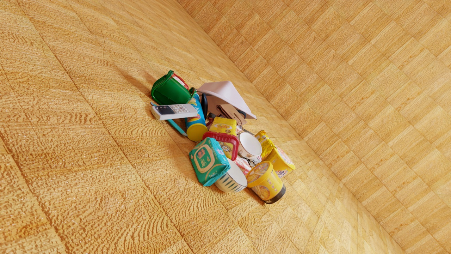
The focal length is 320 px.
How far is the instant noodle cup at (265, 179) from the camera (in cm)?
114.4
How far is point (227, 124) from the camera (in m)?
1.18
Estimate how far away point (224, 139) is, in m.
1.00
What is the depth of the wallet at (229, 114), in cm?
118.6
